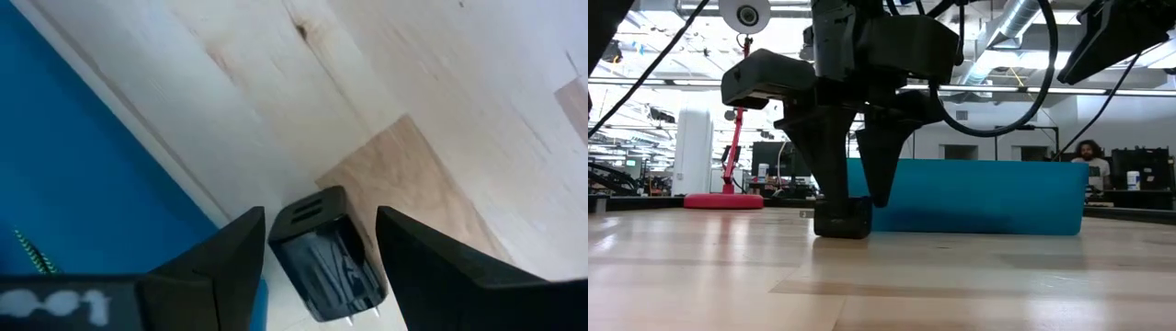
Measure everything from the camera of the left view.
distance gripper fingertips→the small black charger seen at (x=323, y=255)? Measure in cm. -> about 1.4 cm
